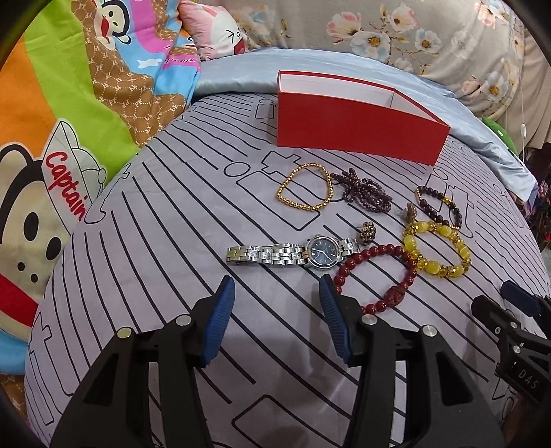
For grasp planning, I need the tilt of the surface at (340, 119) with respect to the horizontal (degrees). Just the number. 88
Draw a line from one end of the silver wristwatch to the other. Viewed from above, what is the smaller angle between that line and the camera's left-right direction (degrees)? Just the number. 1
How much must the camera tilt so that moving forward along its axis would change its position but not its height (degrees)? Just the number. 51
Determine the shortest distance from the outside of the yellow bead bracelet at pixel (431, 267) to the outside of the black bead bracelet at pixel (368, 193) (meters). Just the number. 0.024
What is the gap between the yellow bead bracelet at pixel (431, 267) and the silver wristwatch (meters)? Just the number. 0.044
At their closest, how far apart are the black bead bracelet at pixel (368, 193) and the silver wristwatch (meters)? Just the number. 0.044
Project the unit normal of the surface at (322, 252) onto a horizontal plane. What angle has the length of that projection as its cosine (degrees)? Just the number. 82
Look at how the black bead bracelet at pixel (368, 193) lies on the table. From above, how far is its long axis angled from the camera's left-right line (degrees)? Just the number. 37
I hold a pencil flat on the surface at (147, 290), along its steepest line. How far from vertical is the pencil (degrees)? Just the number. 90
